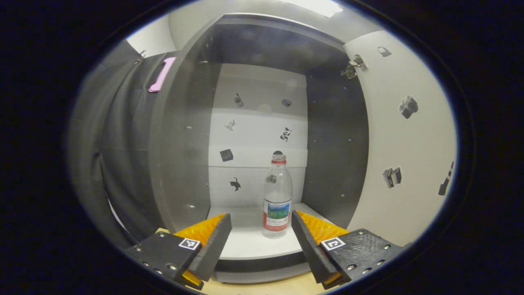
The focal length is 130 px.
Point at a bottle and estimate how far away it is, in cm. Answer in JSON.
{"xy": [277, 185], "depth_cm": 25.3}
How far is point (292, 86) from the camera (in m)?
0.47
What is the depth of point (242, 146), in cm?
43.3
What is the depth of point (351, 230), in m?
0.20
